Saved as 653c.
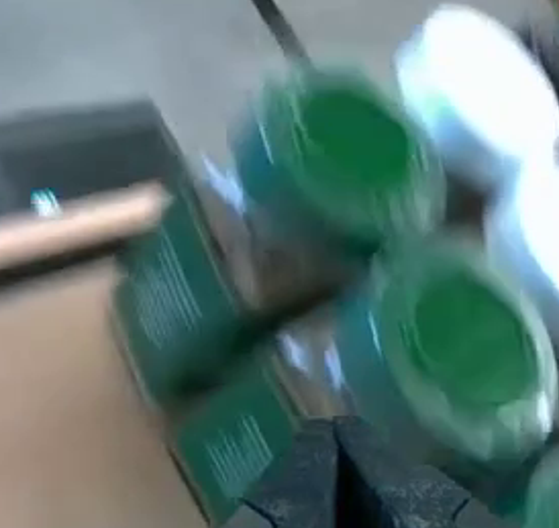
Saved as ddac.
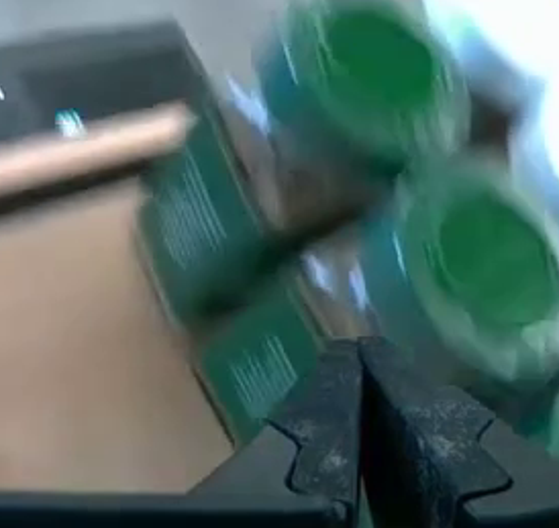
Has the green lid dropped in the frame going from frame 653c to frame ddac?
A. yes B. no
B. no
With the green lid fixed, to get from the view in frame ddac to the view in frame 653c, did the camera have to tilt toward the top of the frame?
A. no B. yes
B. yes
